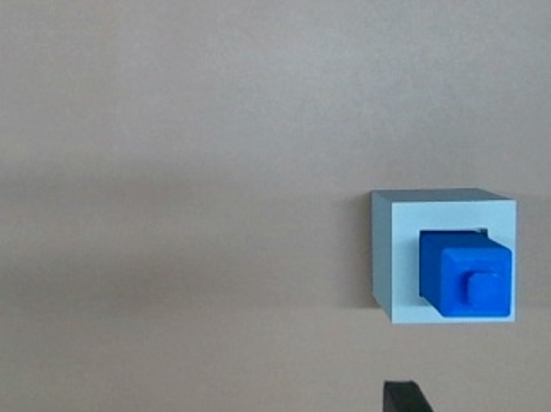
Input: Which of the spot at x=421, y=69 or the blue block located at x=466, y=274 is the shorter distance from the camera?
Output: the blue block located at x=466, y=274
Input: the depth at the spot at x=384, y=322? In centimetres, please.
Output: around 58.1 cm
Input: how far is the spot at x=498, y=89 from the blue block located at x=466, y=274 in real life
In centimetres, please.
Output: around 19.6 cm
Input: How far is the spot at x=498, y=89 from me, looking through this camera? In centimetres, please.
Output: around 55.6 cm
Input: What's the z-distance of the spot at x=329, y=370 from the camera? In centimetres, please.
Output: around 58.5 cm
